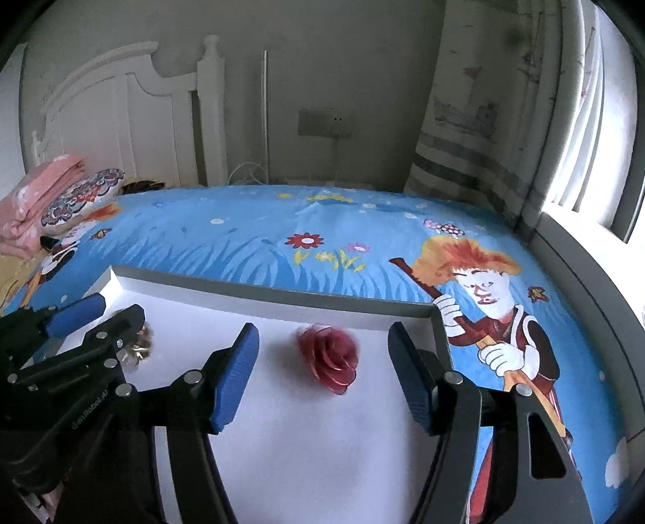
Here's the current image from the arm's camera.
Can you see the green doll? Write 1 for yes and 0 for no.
0
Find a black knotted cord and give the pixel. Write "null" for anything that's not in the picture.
null
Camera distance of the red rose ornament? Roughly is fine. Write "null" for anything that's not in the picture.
~14 centimetres.
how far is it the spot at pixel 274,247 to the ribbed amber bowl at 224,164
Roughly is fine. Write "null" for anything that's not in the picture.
null
